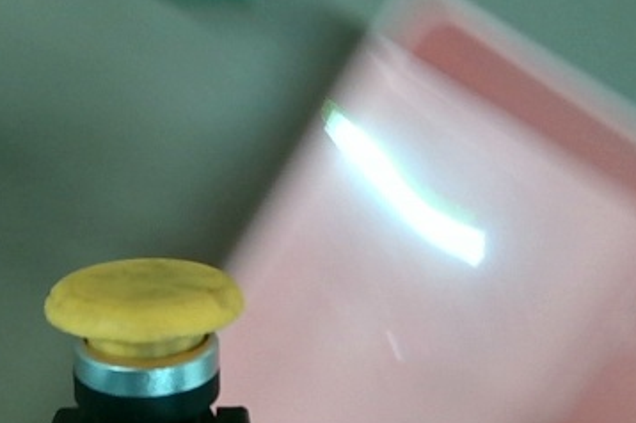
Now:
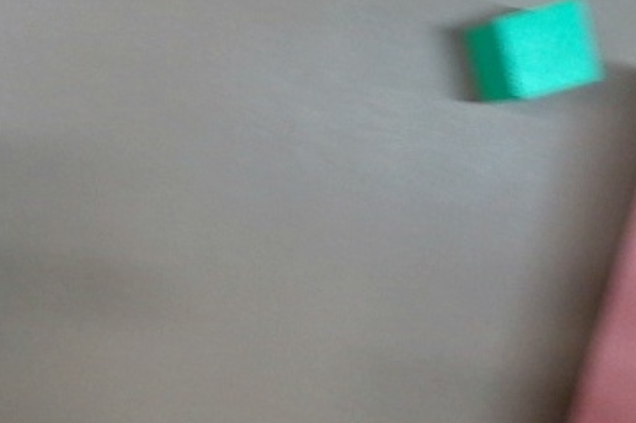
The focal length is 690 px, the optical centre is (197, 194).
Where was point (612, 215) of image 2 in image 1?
[271, 169]
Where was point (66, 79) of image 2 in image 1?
out of view
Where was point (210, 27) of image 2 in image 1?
out of view
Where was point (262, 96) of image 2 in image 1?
out of view
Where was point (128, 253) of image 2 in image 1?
out of view
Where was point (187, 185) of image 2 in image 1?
out of view
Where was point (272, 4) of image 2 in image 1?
out of view
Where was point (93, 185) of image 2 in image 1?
out of view
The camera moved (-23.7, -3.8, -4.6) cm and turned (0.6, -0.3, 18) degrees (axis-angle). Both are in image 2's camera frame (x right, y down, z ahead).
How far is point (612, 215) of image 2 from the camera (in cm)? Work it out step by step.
Same point in image 1: (271, 169)
Lens distortion: small
Corrected for the turn = (271, 169) rotated by (-0.6, 0.3, -18) degrees = (264, 154)
Parallax in x = 264 - 612 = -348 px
Pixels from centre = 264 - 197 = 67 px
Depth = (focal length * move right - pixels from centre * move ahead) / parallax = (690 * (-23.7) - 67 * (-4.6)) / (-348) = (-16353 - (-308.2)) / (-348) = -16044.8 / (-348) = 46.1 cm
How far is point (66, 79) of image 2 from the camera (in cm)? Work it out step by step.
Same point in image 1: out of view, so can't triangulate
Depth ≈ 44.2 cm
